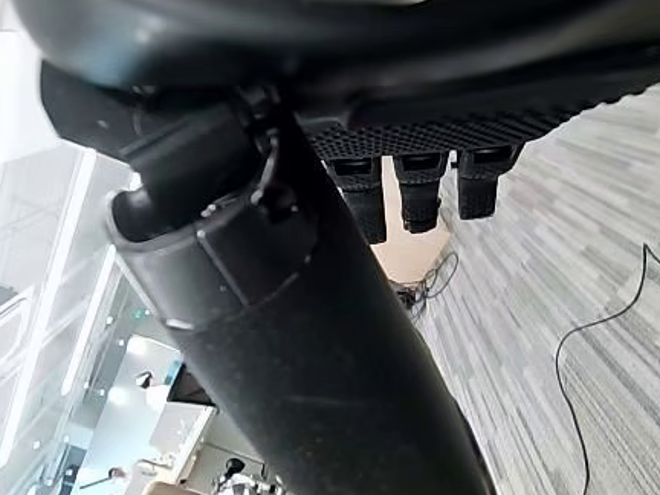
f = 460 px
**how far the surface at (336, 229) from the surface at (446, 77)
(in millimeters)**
27 mm

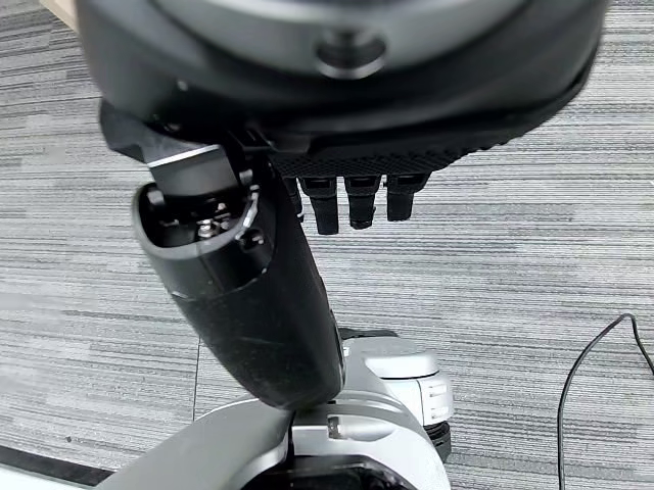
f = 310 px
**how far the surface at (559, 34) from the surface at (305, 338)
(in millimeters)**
76 mm

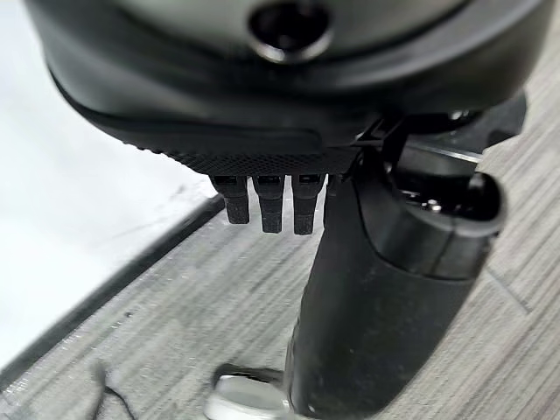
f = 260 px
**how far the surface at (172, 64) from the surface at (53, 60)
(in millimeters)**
21 mm

